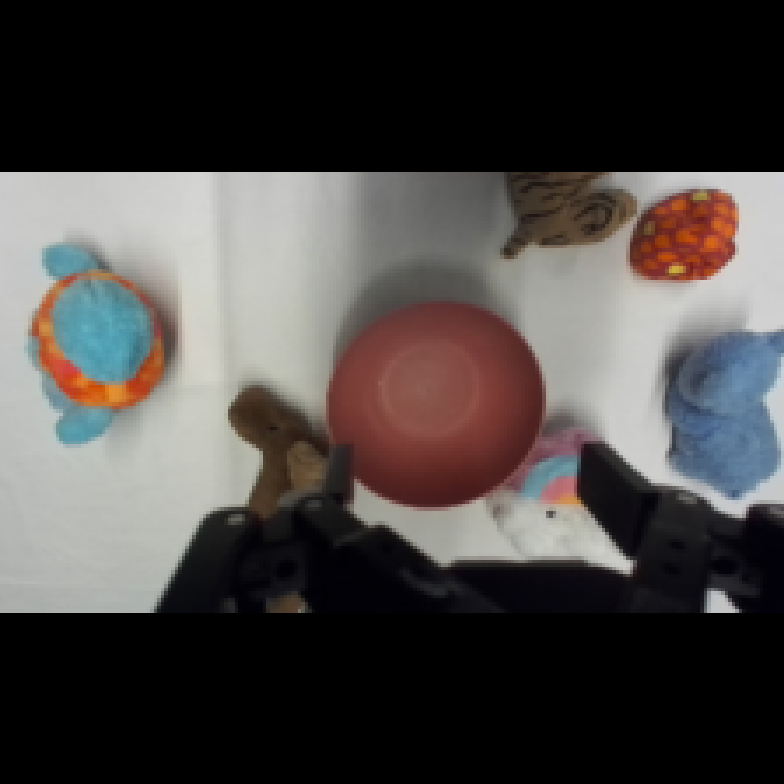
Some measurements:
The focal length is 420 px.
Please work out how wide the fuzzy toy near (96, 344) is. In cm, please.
9.7
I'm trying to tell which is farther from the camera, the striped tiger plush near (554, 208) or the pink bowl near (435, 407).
pink bowl
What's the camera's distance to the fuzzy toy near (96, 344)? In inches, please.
12.7
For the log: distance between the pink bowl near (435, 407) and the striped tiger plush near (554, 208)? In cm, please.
18.7
